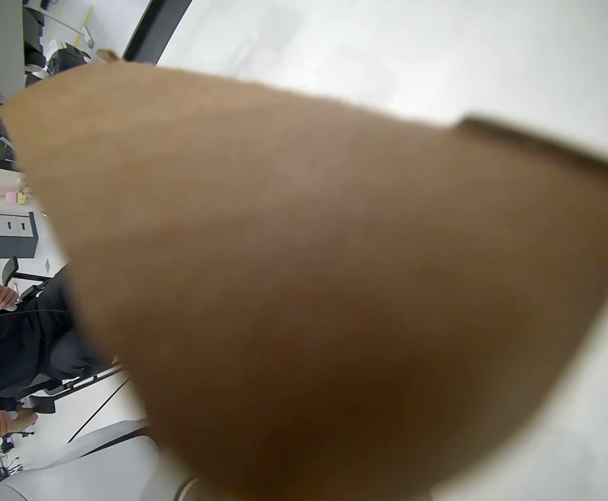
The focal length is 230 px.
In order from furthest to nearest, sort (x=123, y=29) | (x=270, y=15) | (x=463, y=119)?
(x=123, y=29), (x=270, y=15), (x=463, y=119)

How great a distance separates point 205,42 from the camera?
0.859 feet

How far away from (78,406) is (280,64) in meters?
2.496

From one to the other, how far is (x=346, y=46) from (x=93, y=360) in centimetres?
104.2

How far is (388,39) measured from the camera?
0.169m

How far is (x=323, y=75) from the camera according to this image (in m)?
0.195

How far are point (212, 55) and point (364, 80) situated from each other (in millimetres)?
192

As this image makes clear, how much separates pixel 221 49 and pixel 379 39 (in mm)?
180

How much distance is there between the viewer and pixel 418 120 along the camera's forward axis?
16.3cm

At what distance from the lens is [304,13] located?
0.201 meters

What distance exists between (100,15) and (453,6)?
2.631 metres

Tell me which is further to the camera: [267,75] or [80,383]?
[80,383]

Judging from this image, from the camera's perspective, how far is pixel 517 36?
13.1 cm

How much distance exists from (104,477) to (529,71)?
612 mm

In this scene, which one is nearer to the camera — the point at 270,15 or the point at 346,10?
the point at 346,10

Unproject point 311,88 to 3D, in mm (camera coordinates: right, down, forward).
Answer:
(14, -139, 200)

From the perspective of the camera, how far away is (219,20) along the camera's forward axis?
9.84 inches

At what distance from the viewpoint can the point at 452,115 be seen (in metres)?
0.152

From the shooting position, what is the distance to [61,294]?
721 mm

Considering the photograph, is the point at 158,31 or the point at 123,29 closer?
the point at 158,31

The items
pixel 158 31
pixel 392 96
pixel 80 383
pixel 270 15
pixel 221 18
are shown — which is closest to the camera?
pixel 392 96

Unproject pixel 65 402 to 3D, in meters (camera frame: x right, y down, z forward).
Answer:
(-1.817, 1.246, 1.658)

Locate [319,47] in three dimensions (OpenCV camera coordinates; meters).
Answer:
(0.021, -0.175, 0.196)
